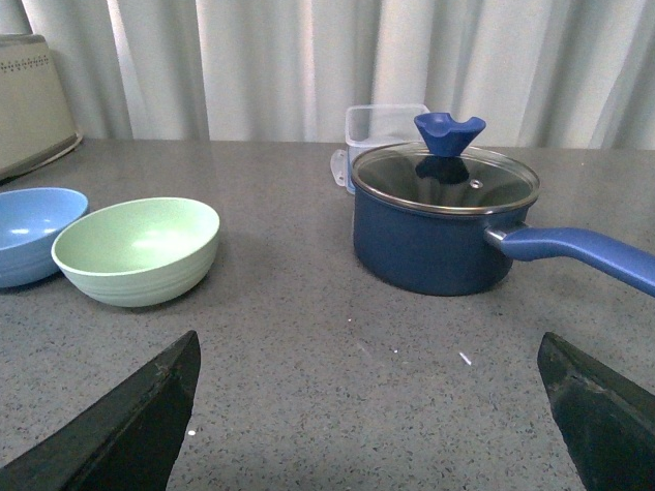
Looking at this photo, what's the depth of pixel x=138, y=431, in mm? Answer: 73 millimetres.
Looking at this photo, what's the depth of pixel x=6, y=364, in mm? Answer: 298 millimetres.
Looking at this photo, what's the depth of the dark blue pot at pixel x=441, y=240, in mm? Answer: 333 millimetres.
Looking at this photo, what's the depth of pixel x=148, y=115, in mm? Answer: 771 millimetres.
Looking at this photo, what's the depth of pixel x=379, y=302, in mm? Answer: 361 millimetres.
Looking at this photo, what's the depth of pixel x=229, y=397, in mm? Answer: 272 millimetres.
